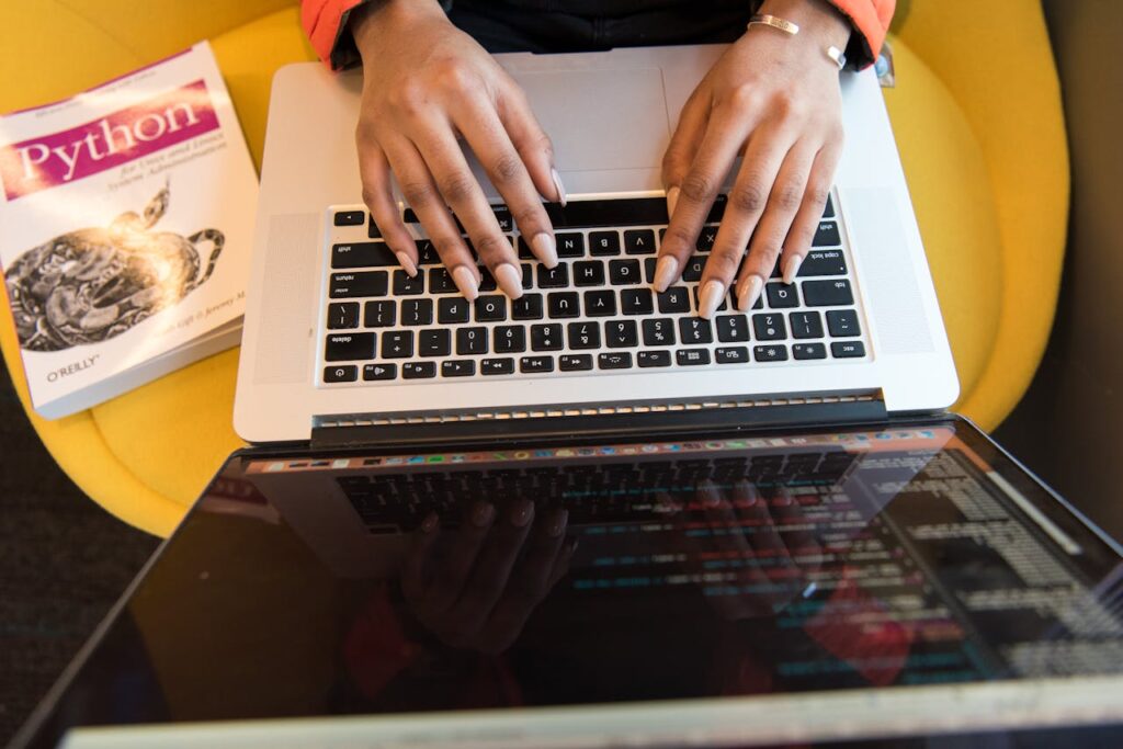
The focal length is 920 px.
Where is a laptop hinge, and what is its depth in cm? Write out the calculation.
Pixel: (594, 420)
Edges: (316, 433), (882, 407)
Apparent size = sqrt((882 - 316)**2 + (433 - 407)**2) = 567 px
True size ~ 28.5 cm
Distance from the camera = focal length * true size / apparent size = 920 * 28.5 / 567 = 46.2 cm
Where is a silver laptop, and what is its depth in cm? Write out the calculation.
Pixel: (605, 242)
Edges: (251, 282), (931, 282)
Apparent size = 931 - 251 = 680 px
True size ~ 35.0 cm
Distance from the camera = focal length * true size / apparent size = 920 * 35.0 / 680 = 47.4 cm
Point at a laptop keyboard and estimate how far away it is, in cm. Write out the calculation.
Pixel: (576, 306)
Edges: (325, 310), (854, 301)
Apparent size = sqrt((854 - 325)**2 + (310 - 301)**2) = 529 px
True size ~ 27.2 cm
Distance from the camera = focal length * true size / apparent size = 920 * 27.2 / 529 = 47.3 cm
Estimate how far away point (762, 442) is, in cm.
45.2
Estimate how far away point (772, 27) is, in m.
0.516
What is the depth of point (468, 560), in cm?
41.1
